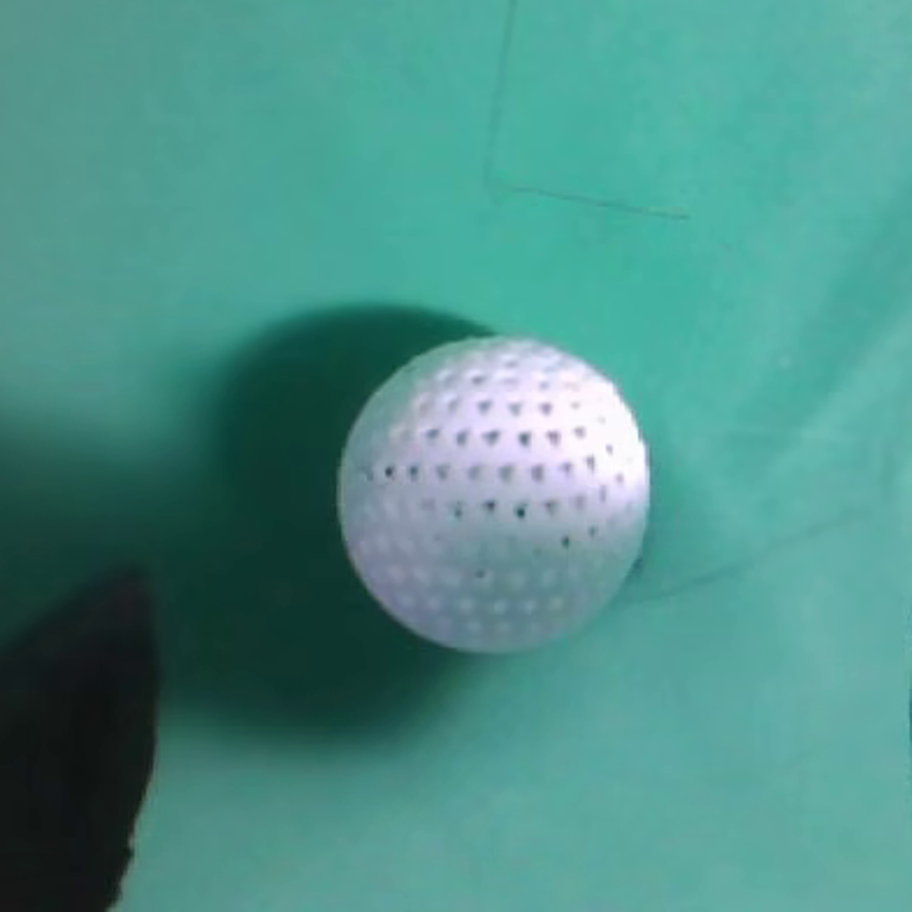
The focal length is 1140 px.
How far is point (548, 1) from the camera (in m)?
0.16
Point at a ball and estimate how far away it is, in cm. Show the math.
Pixel: (497, 460)
Edge pixels: (494, 339), (494, 650)
Apparent size = 650 - 339 = 311 px
Actual size ≈ 3.8 cm
Distance from the camera = focal length × actual size / apparent size = 1140 × 3.8 / 311 = 13.9 cm
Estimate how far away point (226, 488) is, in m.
0.18
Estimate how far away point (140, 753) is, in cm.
11.3
